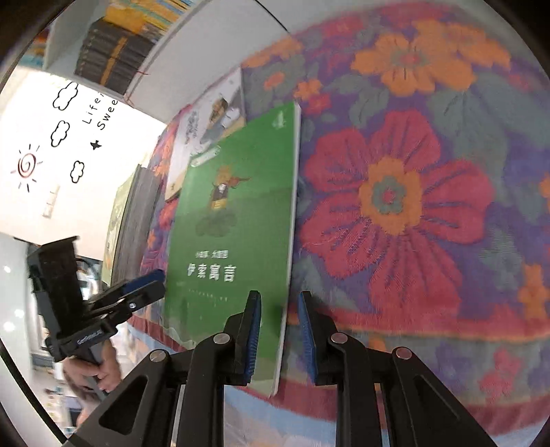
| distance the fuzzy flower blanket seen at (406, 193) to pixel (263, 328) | 12.1 cm |
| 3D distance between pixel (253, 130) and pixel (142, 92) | 54.0 cm |
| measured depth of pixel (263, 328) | 13.2 cm |
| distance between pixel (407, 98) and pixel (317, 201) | 10.6 cm |
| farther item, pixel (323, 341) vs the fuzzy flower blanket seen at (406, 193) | the fuzzy flower blanket seen at (406, 193) |
